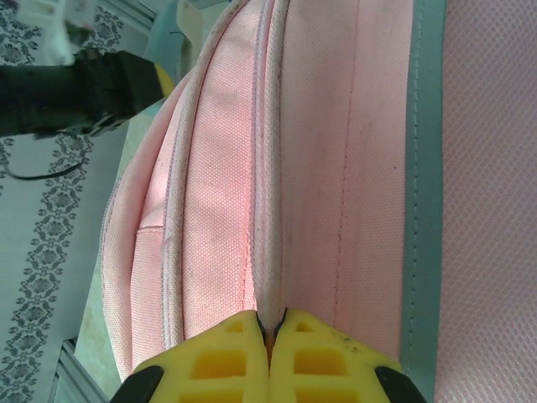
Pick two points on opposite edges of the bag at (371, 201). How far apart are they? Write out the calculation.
Actual span ≈ 15.8 cm
Opposite edges: (111, 201), (531, 201)
Apparent span = 531 - 111 = 420 px
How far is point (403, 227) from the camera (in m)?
0.103
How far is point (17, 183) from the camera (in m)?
0.605
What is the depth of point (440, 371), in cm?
9.5
